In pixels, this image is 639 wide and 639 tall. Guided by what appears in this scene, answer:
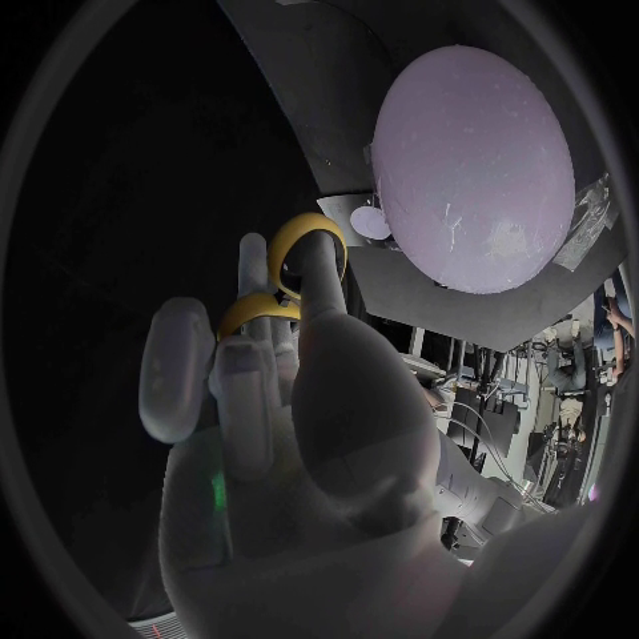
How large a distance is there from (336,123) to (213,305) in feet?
1.505

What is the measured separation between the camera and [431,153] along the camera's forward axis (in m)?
0.072

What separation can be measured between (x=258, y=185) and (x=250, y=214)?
8.3 cm

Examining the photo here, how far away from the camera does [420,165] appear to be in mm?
82

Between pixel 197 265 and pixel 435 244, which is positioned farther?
pixel 197 265

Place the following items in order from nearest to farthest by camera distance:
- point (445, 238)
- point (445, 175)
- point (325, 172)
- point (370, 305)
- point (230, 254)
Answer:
point (445, 175) → point (445, 238) → point (325, 172) → point (230, 254) → point (370, 305)

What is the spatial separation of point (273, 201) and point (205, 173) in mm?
254

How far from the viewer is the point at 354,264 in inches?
18.96

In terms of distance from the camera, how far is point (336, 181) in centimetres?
26.5

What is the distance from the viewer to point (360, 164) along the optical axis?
221mm

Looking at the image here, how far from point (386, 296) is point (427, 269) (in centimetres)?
43.4

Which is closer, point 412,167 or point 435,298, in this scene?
point 412,167

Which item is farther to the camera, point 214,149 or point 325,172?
point 214,149

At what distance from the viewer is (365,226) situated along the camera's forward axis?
0.327m

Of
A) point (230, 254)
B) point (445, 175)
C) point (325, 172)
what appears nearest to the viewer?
point (445, 175)

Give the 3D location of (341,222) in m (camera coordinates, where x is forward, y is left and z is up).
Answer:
(0.341, -0.054, 0.155)

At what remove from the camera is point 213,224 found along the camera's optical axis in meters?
0.411

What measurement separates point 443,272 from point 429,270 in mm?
16

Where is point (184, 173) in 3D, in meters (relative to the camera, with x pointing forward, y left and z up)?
(0.307, 0.312, 0.277)

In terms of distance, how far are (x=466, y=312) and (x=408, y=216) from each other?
465 mm

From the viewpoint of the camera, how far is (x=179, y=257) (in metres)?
0.352

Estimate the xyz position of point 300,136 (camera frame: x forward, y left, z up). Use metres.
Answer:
(0.213, 0.022, 0.216)

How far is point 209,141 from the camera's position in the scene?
32.9cm
